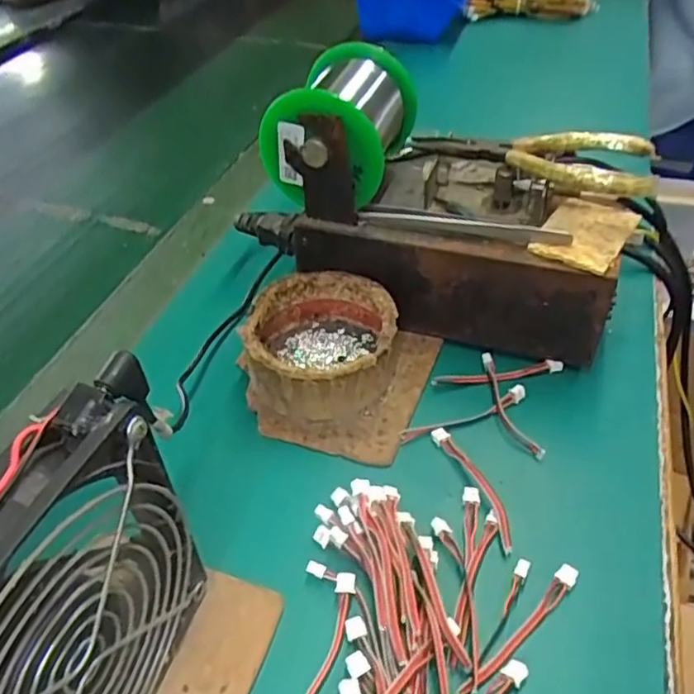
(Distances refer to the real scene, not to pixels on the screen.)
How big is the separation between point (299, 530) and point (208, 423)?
8.6 cm

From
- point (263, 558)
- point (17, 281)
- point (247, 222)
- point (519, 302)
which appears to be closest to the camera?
point (263, 558)

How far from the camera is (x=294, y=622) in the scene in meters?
0.26

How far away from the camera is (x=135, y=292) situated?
41.8 cm

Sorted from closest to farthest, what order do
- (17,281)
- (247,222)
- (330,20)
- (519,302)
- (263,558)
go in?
1. (263,558)
2. (519,302)
3. (247,222)
4. (17,281)
5. (330,20)

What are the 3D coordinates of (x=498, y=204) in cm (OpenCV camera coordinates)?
(8.6, -8.1, 36.2)

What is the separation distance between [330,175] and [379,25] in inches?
22.35

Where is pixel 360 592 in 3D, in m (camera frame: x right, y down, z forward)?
(0.006, 0.104, 0.269)

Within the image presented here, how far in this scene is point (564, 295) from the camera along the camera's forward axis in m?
0.34

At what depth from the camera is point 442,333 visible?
382mm

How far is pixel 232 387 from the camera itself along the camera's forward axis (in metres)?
0.37

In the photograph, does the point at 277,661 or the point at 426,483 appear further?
the point at 426,483

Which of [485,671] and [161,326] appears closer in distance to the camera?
[485,671]

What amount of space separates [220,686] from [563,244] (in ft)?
0.84

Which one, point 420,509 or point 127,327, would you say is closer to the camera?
point 420,509

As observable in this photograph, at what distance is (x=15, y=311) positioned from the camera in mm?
435

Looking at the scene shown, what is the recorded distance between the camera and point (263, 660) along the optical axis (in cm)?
25.4

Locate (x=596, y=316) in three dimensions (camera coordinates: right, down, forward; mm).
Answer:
(133, -16, 339)

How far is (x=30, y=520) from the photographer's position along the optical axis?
169 mm

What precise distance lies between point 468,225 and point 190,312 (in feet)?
0.64

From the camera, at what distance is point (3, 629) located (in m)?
0.16

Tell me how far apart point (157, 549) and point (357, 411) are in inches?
5.75

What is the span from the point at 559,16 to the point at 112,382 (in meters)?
1.04
